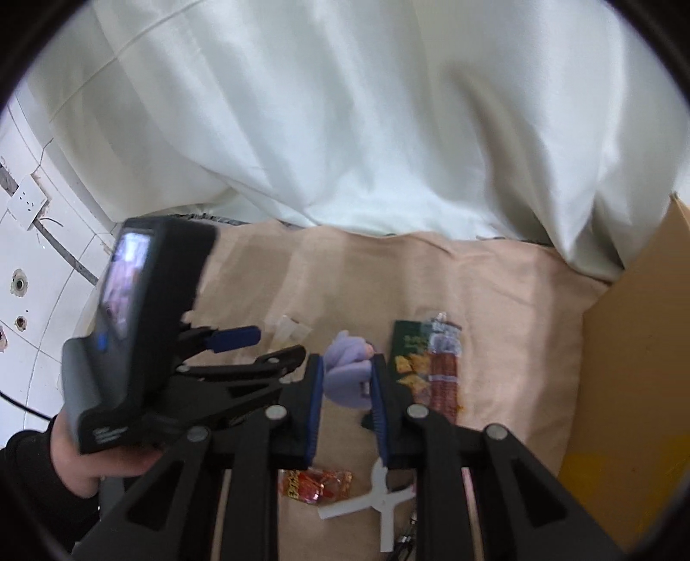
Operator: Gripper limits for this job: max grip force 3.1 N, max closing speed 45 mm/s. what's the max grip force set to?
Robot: 3.1 N
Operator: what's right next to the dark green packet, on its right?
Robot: a reddish-brown snack pack
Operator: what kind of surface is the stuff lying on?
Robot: The items are lying on a wrinkled beige-pink cloth.
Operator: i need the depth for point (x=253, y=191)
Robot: About 27.2 centimetres.
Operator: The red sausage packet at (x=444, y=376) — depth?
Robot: About 17.3 centimetres.
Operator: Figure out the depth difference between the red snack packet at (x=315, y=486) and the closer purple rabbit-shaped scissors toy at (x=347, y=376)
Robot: About 3.6 centimetres.
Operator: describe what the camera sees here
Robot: A dark two-jaw gripper is at a light purple object on a cloth with snack packets and a white three-armed piece around it, while a hand holds another black gripper device at left, with a pale curtain behind and a cardboard box at right.
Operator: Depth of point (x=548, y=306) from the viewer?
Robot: About 18.7 centimetres.
